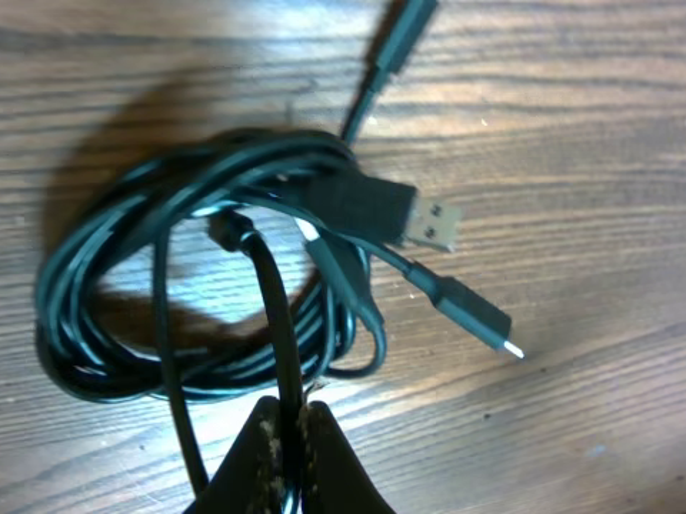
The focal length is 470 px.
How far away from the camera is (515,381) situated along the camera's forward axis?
0.242 m

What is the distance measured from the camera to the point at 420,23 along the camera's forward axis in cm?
14.1

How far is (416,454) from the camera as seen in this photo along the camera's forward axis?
25.1cm

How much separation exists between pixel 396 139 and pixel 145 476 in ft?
0.600

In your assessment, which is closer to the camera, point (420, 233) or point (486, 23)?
point (420, 233)

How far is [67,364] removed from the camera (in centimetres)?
14.9

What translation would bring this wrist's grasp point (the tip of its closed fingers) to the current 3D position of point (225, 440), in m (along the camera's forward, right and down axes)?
(0.112, -0.044, 0.050)

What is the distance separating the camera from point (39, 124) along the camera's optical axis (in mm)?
124

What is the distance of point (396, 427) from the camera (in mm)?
235

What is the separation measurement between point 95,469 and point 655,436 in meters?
0.326

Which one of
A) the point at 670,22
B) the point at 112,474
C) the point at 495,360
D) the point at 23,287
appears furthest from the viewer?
the point at 495,360

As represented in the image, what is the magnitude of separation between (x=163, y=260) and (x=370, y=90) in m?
0.085

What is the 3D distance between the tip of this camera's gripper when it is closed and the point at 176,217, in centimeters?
7.3

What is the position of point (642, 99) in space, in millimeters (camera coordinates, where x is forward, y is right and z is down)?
(179, 109, -58)

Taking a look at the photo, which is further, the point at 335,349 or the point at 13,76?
the point at 335,349

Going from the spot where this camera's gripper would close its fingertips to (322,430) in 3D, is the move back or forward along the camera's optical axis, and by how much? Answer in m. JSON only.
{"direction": "back", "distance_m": 0.018}

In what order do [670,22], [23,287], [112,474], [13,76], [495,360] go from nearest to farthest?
[13,76] → [23,287] → [670,22] → [112,474] → [495,360]

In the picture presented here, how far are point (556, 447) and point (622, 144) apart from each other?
0.604 feet

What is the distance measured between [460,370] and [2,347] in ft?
0.631

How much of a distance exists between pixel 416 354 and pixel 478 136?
9.9 centimetres

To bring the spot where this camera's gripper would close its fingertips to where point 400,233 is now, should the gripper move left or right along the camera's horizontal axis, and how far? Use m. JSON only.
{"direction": "right", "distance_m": 0.024}

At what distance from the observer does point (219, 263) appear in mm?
162

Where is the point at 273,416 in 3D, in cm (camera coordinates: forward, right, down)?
(8.2, -1.3, 2.9)

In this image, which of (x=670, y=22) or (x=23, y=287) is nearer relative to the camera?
(x=23, y=287)

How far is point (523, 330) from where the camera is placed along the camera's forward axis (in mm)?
225

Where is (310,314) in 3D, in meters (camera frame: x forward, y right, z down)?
(0.174, -0.012, 0.022)

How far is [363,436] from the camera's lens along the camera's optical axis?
23.2 cm
